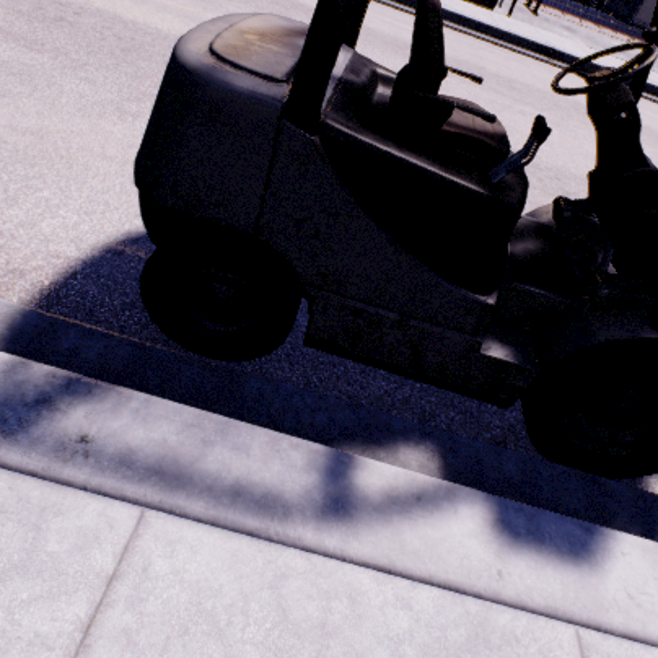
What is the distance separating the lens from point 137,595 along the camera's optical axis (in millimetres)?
1359

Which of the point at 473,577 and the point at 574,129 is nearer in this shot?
the point at 473,577

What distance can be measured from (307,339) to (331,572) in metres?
0.86

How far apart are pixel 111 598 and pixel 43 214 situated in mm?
1979

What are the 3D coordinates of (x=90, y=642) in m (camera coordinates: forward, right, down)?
(1.28, -0.51, 0.67)

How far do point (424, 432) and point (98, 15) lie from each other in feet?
16.9

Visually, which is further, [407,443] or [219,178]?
[407,443]

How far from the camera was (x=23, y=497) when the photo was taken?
4.73 feet

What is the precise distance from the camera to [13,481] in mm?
1462

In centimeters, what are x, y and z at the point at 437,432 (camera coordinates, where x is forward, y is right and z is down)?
(221, 45, 41)

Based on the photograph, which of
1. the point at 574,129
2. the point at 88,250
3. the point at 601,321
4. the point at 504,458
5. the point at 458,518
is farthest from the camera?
the point at 574,129

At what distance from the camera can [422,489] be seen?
173cm

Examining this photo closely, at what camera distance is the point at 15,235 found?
2465 mm

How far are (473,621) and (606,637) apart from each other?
42cm

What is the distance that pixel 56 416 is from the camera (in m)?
1.59

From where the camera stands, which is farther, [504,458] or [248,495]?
[504,458]

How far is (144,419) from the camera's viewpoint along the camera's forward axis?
5.42ft

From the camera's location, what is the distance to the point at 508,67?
8741mm

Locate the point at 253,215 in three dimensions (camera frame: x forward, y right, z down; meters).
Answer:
(1.77, -0.26, -0.40)

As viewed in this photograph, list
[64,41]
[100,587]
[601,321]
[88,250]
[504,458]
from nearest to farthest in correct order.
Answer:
[100,587] → [601,321] → [504,458] → [88,250] → [64,41]

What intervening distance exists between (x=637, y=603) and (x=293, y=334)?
1.59 m

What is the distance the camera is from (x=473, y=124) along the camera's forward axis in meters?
1.97

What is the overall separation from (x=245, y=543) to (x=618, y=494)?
1.61 m
